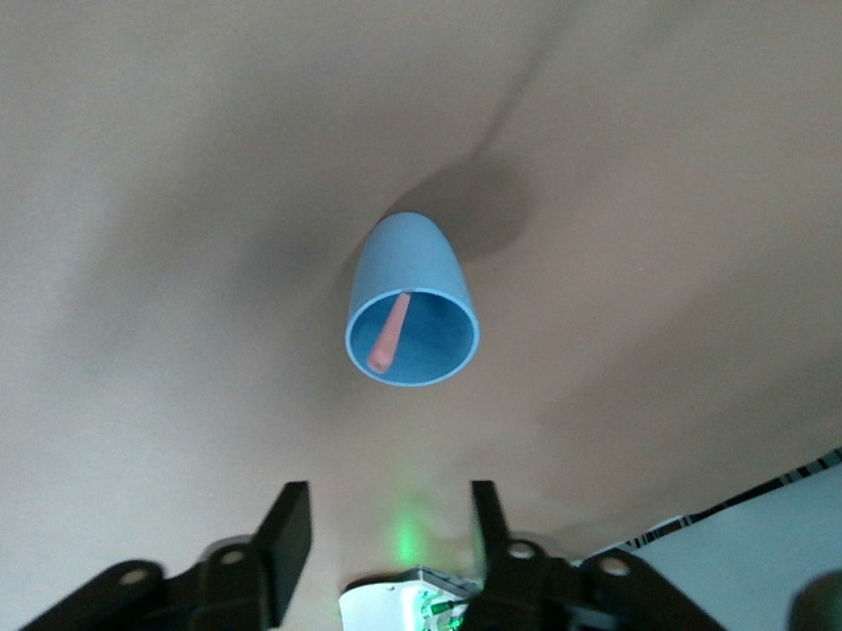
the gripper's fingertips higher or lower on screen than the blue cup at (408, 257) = lower
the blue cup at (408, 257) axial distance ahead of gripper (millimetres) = 141
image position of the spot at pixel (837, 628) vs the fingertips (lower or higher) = lower
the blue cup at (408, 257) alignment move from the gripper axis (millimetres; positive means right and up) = (3, 79)
